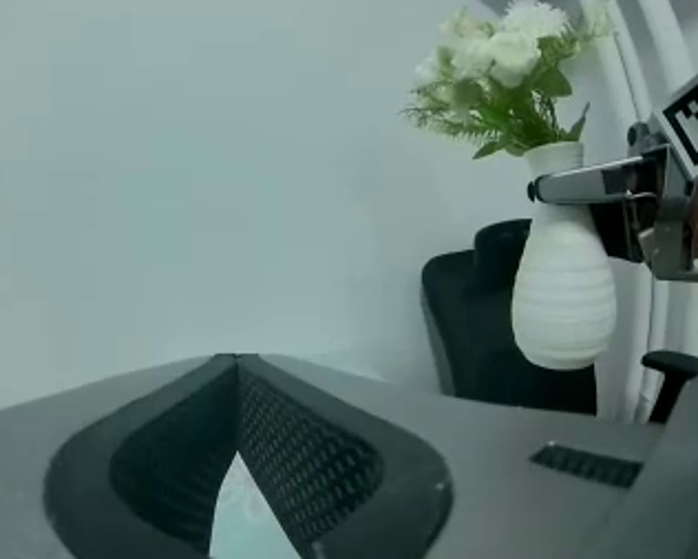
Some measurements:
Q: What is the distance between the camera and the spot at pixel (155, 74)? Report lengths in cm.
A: 66.7 centimetres
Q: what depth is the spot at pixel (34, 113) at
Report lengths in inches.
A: 21.8 inches
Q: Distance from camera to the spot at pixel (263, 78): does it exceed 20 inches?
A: yes
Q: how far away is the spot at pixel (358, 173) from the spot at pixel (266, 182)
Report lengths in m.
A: 0.256 metres
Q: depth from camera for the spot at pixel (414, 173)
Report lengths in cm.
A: 95.3 centimetres
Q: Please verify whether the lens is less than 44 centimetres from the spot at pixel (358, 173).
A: no
